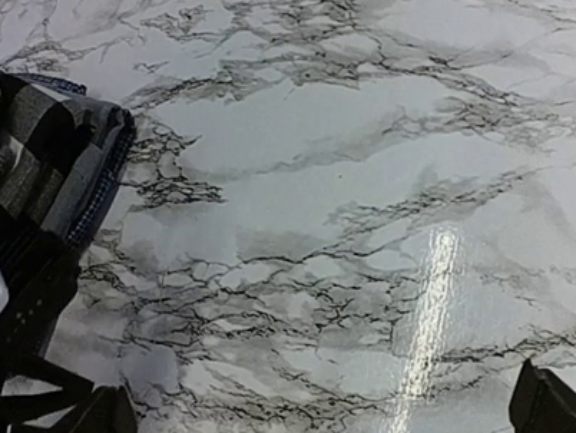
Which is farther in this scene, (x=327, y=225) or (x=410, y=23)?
(x=410, y=23)

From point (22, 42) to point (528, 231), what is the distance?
1.731 feet

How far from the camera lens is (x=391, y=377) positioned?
0.255 m

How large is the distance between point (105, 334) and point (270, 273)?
120 mm

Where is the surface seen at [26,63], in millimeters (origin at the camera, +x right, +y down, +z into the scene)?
(-279, -154, 455)

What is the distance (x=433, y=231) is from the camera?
0.921 ft

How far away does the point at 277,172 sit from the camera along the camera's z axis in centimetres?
32.4

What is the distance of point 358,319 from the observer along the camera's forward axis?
273 mm

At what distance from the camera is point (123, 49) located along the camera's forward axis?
417mm

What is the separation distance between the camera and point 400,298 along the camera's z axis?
271mm

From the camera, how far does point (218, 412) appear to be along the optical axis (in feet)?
0.890

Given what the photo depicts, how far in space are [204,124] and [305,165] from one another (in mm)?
89

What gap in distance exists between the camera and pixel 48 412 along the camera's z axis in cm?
24.6

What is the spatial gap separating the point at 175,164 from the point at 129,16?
193 mm

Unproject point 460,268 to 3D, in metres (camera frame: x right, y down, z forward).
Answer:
(0.097, 0.031, 0.268)

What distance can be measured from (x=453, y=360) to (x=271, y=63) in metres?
0.246

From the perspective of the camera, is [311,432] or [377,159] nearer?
[311,432]

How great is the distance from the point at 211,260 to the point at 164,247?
3.7cm

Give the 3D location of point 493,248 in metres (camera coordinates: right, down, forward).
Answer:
(0.117, 0.020, 0.267)

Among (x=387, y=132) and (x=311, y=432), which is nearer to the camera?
(x=311, y=432)

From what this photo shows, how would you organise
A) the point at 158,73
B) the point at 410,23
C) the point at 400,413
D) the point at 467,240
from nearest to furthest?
the point at 400,413, the point at 467,240, the point at 410,23, the point at 158,73

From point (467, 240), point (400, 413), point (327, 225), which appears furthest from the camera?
point (327, 225)

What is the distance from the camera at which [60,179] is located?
311 mm
